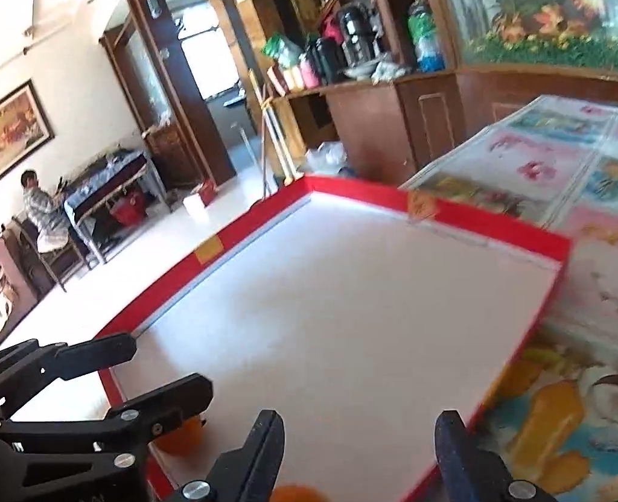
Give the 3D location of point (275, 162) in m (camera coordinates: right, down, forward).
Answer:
(-0.218, -0.566, 2.311)

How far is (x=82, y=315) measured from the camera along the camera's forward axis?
2435 millimetres

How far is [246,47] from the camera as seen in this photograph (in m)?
1.951

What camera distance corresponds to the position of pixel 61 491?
77mm

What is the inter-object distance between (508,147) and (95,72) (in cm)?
517.2

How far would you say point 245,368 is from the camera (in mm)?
219

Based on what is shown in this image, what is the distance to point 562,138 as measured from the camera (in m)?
0.387

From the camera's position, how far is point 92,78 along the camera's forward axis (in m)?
3.869

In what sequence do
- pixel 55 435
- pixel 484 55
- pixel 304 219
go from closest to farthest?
pixel 55 435 → pixel 304 219 → pixel 484 55

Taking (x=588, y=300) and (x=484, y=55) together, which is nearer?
(x=588, y=300)

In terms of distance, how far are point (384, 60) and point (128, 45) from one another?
394.4 cm

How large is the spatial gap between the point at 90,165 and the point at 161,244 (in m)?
2.166

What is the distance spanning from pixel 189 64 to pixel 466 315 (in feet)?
12.441

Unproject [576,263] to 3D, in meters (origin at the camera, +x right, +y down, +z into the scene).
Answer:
(0.184, 0.001, 0.210)

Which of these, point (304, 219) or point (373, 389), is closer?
point (373, 389)

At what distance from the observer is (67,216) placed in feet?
9.890

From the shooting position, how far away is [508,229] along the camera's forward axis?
0.748 feet

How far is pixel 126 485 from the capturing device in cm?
8.7

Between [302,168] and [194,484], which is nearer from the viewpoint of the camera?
[194,484]

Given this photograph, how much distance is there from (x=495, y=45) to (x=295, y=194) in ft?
4.173

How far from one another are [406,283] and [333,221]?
0.371ft

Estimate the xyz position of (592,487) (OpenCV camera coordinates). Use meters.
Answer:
(0.117, 0.094, 0.097)

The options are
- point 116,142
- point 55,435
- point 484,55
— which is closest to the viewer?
point 55,435
